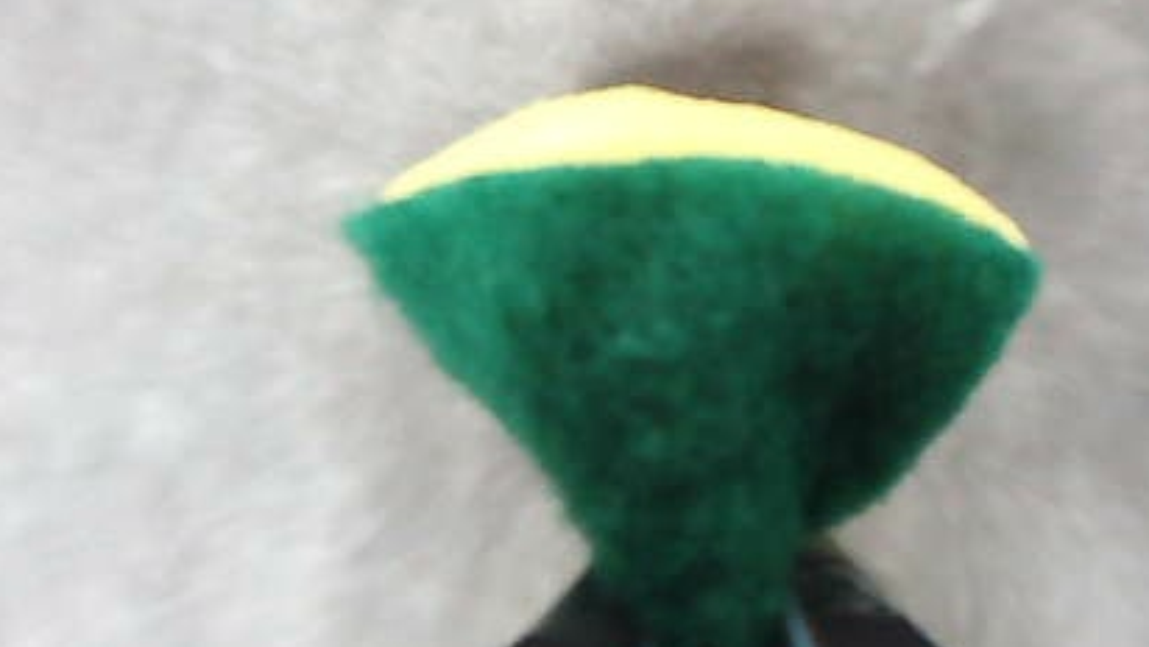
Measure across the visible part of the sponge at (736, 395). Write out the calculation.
Actual span ≈ 4.8 cm
Edges: (559, 497), (1022, 233)
Span in the image = √((1022 − 559)² + (497 − 233)²) = 533 px
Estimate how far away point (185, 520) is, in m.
0.152
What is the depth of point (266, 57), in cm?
14.7
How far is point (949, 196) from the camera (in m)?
0.109
